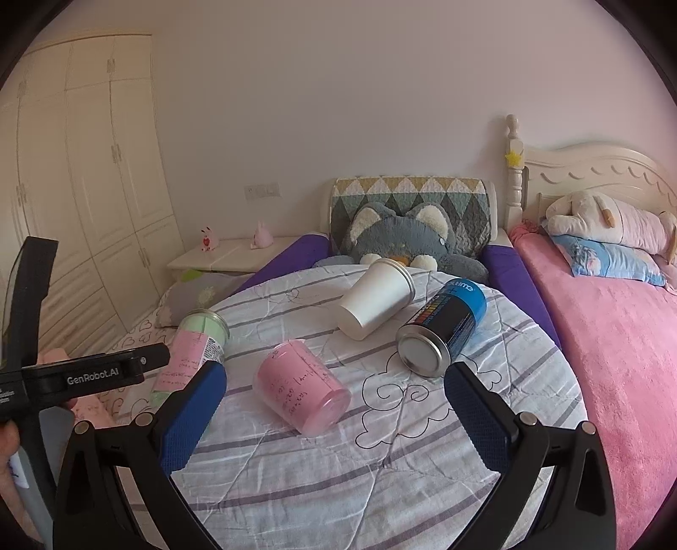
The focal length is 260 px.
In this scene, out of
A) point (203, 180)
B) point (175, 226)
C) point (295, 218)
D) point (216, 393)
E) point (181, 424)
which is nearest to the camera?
point (181, 424)

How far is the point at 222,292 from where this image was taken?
1068mm

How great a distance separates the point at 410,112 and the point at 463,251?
645 millimetres

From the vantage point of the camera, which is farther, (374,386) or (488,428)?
(374,386)

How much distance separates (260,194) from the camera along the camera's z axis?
1408mm

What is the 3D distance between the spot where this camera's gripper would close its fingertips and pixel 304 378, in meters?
0.079

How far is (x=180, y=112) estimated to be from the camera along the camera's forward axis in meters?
1.281

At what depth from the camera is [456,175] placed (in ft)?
3.203

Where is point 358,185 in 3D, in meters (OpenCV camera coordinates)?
(0.108, -0.453, 1.062)

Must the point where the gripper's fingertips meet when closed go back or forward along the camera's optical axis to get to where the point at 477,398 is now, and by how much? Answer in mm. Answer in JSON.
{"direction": "back", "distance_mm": 53}

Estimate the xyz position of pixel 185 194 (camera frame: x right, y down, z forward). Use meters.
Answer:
(-1.097, -0.710, 1.624)

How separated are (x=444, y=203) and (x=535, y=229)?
1.519 feet

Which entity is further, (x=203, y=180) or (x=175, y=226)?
(x=175, y=226)

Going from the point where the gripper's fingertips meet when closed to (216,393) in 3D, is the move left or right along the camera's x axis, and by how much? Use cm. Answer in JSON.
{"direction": "left", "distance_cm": 5.0}

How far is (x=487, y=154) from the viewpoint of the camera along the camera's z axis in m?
0.871

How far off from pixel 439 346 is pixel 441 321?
25 mm

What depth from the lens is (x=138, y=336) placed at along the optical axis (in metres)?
1.107

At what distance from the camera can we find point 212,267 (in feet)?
4.242

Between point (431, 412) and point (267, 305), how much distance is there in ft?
0.943

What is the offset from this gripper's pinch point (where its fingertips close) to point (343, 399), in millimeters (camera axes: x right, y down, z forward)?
(7, 54, 73)

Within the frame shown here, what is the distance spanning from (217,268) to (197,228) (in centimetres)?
71.6

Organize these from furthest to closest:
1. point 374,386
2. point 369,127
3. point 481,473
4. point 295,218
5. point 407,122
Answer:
point 295,218, point 369,127, point 407,122, point 374,386, point 481,473

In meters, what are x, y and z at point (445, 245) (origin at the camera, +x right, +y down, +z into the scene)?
(0.394, -0.156, 0.850)

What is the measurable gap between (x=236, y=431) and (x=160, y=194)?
2095 millimetres

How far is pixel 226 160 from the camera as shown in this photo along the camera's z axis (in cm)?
137.0

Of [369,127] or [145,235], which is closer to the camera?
[369,127]

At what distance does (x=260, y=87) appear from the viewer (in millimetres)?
1057
